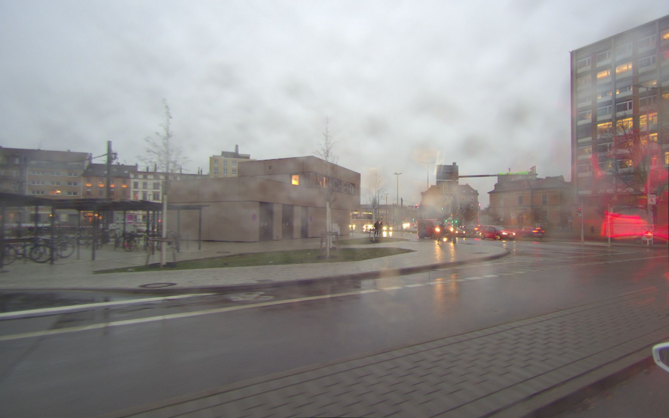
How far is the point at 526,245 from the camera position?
59.2m

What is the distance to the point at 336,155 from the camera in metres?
14.8

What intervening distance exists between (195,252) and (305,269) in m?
9.34

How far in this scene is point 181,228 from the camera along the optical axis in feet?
88.5

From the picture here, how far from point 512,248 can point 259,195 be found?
50.7m

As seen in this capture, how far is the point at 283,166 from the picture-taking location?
33991 millimetres

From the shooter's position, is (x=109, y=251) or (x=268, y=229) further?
(x=268, y=229)

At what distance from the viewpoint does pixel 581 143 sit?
73.0 meters

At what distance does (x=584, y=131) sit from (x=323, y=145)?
261ft

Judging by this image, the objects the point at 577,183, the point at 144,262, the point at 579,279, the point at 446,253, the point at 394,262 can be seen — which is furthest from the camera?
the point at 577,183

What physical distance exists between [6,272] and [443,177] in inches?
1016

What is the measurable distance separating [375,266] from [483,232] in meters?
31.9

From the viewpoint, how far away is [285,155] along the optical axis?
111 ft

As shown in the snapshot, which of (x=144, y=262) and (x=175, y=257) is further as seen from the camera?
(x=175, y=257)

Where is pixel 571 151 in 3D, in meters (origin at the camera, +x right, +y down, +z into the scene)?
(51.12, -12.69, 74.62)

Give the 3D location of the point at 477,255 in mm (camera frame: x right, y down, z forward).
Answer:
(5680, 1693, 13899)

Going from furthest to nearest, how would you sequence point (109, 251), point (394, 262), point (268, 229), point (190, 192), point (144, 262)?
point (190, 192), point (268, 229), point (109, 251), point (144, 262), point (394, 262)

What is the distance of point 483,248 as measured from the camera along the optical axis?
57.6ft

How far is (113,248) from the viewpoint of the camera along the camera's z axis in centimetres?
1793

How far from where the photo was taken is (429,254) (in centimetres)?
1472

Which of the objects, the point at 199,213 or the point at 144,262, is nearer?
the point at 144,262

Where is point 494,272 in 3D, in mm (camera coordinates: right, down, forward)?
(4458, 1657, 9703)

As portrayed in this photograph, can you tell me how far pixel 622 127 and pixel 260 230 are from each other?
76.7 meters
